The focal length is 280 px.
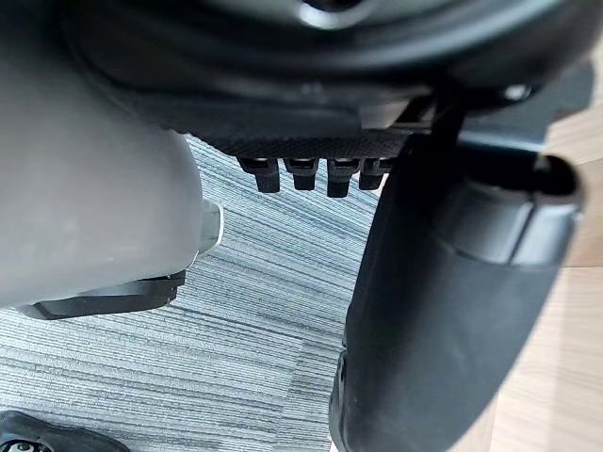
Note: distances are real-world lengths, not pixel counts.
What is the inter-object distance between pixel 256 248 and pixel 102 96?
17.48 inches

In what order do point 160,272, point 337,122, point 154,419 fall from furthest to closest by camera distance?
point 154,419 > point 160,272 > point 337,122

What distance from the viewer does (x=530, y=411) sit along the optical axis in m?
0.55

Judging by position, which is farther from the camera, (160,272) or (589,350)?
(589,350)

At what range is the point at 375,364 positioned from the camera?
60mm

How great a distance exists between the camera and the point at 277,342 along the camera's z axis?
20.09 inches

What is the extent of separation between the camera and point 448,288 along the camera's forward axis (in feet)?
0.16

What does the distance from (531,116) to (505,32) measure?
0.01 meters

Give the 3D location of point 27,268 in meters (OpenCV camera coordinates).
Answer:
(-0.069, 0.007, 0.067)

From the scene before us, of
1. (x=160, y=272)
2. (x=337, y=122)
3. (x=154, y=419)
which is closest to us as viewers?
(x=337, y=122)

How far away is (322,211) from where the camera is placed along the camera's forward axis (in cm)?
57.6

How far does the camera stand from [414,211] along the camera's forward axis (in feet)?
0.17

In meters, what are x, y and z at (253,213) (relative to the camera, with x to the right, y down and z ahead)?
(-0.109, -0.047, 0.516)

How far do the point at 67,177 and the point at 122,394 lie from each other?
0.47 m

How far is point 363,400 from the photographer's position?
0.07 meters

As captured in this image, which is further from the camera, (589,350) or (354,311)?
(589,350)

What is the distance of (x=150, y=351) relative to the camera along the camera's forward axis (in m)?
0.43

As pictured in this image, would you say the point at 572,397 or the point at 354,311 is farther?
the point at 572,397

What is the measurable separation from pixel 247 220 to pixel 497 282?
0.49 metres

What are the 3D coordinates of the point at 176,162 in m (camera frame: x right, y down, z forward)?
(-0.055, -0.031, 0.113)

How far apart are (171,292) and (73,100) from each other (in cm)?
13.8

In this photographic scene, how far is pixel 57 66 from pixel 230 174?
1.505 feet

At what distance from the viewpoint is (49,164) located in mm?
65
